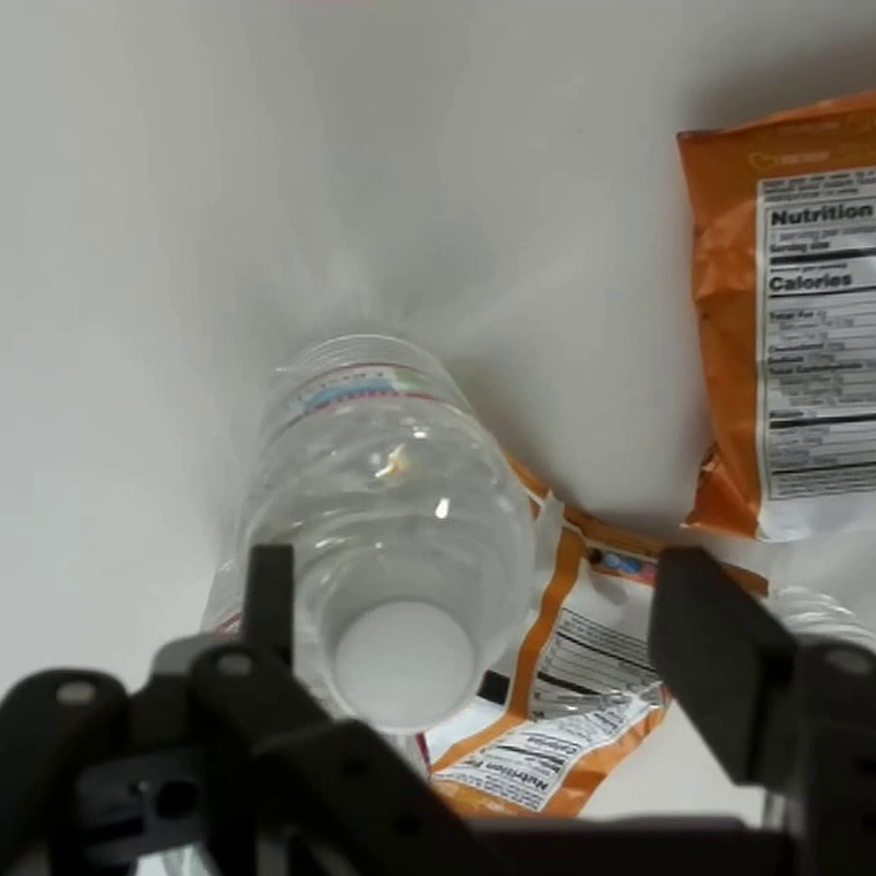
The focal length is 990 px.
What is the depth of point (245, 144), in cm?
32.2
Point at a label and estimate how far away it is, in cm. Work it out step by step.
Pixel: (851, 223)
Opposite edges: (852, 169), (852, 491)
Apparent size = 491 − 169 = 322 px
Actual size ≈ 10.2 cm
Distance = focal length × actual size ÷ apparent size = 990 × 10.2 ÷ 322 = 31.4 cm
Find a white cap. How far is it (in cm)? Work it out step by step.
Pixel: (403, 667)
Opposite edges: (357, 618), (452, 713)
Apparent size = √((452 − 357)² + (713 − 618)²) = 134 px
Actual size ≈ 2.3 cm
Distance = focal length × actual size ÷ apparent size = 990 × 2.3 ÷ 134 = 17.0 cm
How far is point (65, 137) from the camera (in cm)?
32.2
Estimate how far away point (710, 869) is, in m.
0.090
